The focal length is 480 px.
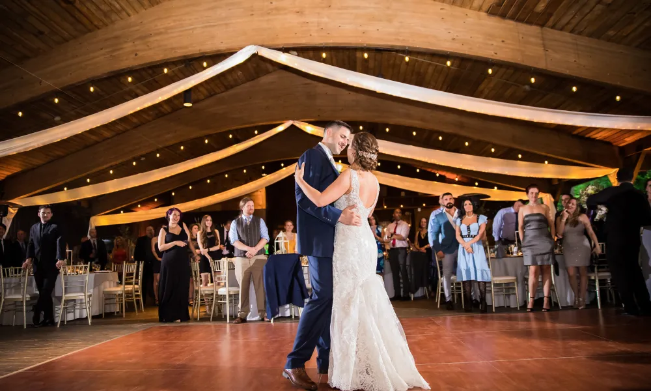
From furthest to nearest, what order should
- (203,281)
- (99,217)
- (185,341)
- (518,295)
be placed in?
1. (99,217)
2. (203,281)
3. (518,295)
4. (185,341)

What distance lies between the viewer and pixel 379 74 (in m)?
8.53

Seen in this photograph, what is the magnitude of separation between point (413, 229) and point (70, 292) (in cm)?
1247

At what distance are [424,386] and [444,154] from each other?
23.0ft

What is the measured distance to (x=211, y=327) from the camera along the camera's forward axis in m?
5.73

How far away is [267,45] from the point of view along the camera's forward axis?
689cm

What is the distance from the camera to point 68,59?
707cm

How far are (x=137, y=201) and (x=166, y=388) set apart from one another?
13.5m

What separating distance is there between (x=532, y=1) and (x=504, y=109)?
4.52ft

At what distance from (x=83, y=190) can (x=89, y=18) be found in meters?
4.54

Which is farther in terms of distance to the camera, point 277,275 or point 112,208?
point 112,208

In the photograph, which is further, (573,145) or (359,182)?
(573,145)

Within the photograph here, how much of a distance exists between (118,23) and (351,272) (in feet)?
20.0

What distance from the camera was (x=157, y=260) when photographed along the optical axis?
9.97 metres

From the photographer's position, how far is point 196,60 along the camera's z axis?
7.68 meters

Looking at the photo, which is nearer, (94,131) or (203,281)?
(203,281)

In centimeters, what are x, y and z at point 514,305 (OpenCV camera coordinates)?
(274, 159, 692)

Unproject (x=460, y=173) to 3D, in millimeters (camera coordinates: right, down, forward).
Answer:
(3708, -616, 13125)

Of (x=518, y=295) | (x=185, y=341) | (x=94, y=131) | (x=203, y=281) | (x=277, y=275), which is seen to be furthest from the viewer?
(x=94, y=131)

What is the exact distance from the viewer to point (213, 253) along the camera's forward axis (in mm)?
8664

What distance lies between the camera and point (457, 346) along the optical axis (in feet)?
12.1

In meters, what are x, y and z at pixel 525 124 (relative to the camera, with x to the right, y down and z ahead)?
(4.08, -1.44, 9.77)

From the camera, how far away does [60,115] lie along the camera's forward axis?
8.85m
